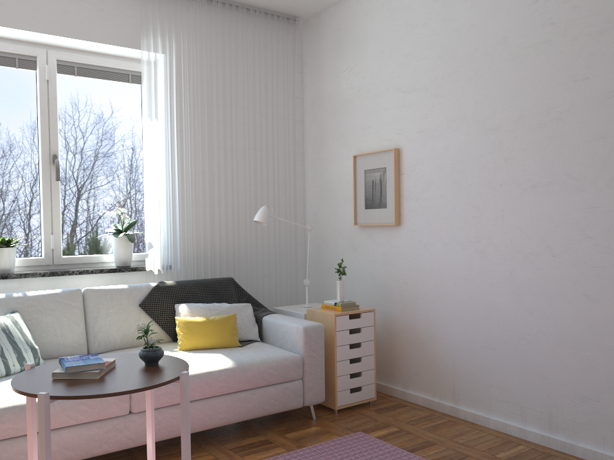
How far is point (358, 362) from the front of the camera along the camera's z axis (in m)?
3.71

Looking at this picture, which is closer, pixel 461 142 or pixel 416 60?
pixel 461 142

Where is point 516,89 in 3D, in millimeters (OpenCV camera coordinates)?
(1155, -774, 3178)

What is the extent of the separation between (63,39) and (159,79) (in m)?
0.65

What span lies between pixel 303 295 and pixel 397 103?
1.79 meters

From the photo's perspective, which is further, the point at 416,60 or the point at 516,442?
the point at 416,60

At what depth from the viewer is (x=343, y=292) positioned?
12.4 feet

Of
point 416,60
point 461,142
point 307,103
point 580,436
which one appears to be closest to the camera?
point 580,436

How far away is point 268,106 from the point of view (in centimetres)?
453

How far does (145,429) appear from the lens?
9.26ft

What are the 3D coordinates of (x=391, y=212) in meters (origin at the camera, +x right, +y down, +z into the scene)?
(0.58, -0.12, 3.92)

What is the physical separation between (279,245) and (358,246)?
0.67 m

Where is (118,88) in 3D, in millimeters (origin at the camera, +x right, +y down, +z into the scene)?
(-1370, -1030, 4156)

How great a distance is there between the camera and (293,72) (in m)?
4.64

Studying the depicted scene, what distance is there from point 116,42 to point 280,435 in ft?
9.14

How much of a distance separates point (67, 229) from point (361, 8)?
2632 millimetres

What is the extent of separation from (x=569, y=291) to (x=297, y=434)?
1675mm

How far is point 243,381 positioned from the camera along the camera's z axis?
3.15 metres

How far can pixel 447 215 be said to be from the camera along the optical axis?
3.58 meters

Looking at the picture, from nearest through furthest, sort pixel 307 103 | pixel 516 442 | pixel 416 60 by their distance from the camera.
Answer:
pixel 516 442 < pixel 416 60 < pixel 307 103

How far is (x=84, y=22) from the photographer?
3773 mm

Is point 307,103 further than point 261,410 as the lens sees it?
Yes

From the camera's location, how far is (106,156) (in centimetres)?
410
